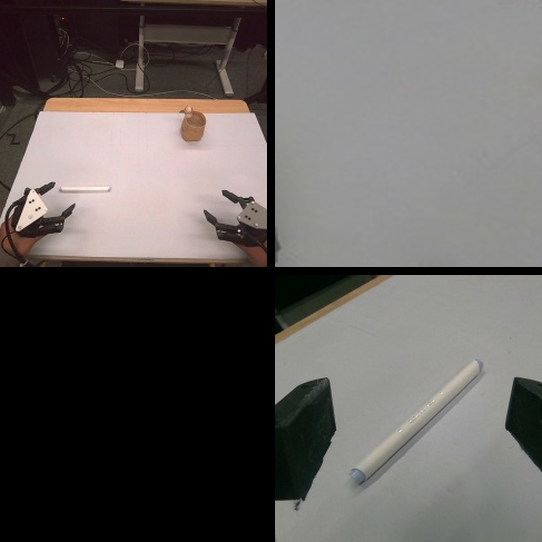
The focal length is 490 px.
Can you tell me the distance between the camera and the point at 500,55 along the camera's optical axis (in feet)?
1.143

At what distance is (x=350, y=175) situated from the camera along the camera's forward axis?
0.213 m

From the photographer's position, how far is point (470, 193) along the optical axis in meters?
0.221

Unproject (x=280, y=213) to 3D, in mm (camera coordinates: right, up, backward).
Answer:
(-49, -31, -187)

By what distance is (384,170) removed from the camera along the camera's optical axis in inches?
8.70

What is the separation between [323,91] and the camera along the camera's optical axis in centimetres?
26.3

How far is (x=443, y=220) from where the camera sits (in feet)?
0.666

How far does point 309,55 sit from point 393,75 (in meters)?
0.050

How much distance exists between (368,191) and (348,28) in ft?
0.518

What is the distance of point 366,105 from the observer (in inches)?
10.28

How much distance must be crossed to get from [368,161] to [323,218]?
0.139ft

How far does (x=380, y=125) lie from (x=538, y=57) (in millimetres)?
162

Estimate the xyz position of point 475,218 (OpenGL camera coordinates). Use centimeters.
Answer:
(2.8, -3.6, -20.8)

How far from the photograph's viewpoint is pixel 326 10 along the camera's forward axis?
0.346 meters

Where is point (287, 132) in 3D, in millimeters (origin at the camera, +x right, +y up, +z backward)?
(-56, 0, -228)

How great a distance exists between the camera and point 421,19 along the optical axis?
14.58 inches
